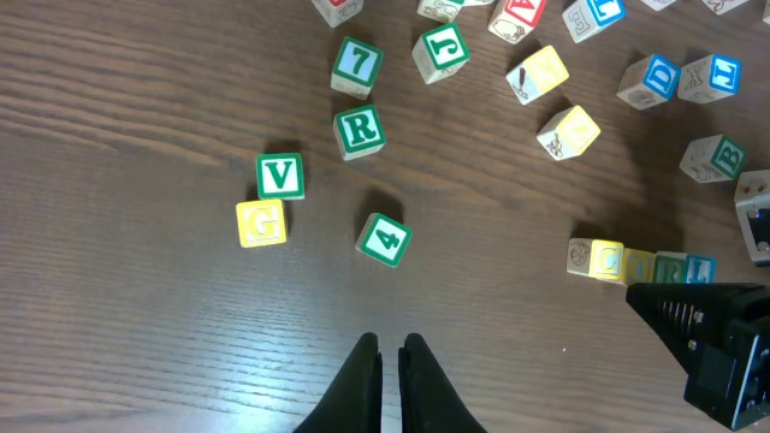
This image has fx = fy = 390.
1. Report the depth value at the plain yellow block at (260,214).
I'd estimate 26.4 centimeters.
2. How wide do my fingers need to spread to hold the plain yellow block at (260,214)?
3.0 centimeters wide.
